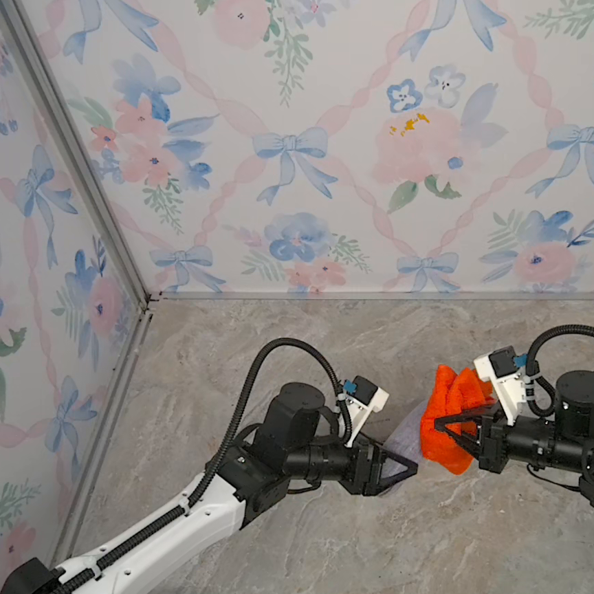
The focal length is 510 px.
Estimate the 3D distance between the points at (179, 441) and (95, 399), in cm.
23.5
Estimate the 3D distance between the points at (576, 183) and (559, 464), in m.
0.676
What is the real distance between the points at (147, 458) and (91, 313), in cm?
33.4
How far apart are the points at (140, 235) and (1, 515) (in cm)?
61.8
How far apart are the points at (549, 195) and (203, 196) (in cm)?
71.7
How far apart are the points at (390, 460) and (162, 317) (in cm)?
71.6
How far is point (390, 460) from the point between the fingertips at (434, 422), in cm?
10.5
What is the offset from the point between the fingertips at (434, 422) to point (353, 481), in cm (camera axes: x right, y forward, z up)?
-11.1, -4.2, -7.0
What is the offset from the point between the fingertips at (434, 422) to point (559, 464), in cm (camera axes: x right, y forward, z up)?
13.5, -8.9, -3.7
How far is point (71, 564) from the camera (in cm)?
44.5
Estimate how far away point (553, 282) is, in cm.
125.2
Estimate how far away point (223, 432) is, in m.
0.999
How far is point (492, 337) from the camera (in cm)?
115.6
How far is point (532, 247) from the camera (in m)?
1.170
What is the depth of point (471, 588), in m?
0.830
